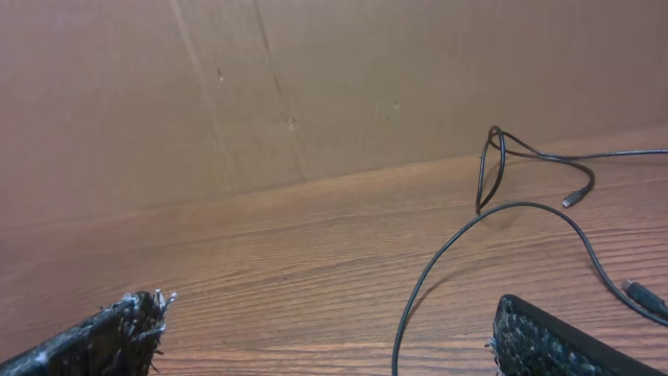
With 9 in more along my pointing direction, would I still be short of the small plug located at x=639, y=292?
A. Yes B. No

B

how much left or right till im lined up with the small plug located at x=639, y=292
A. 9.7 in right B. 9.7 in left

A

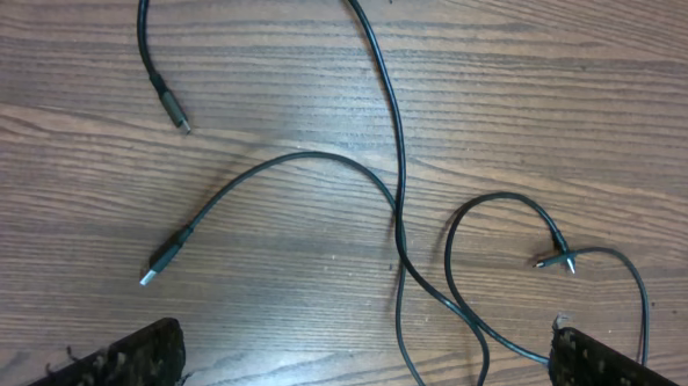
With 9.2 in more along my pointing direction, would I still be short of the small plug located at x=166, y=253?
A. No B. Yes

A

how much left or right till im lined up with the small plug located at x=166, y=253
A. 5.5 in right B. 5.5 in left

B

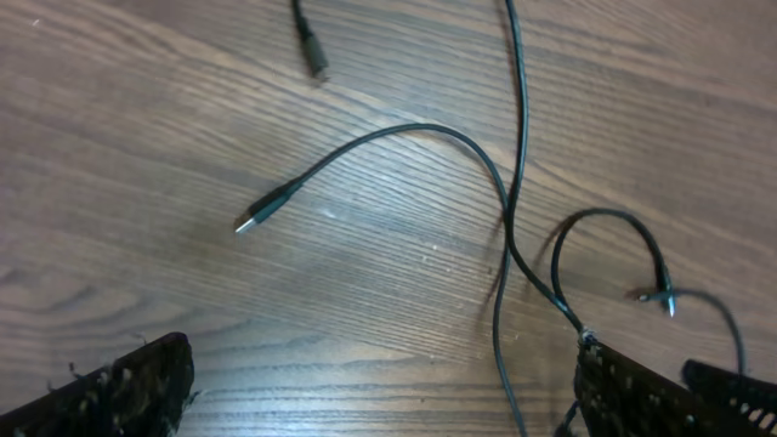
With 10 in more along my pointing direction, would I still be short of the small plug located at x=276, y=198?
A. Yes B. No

B

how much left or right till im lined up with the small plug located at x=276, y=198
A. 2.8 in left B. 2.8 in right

A

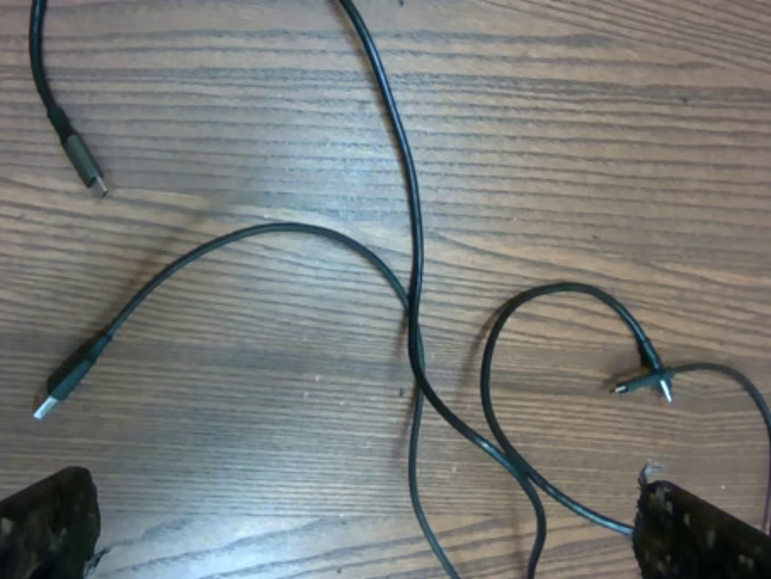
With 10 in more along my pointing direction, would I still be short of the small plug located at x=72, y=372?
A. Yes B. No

B

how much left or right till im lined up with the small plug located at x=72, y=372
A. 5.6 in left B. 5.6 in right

A

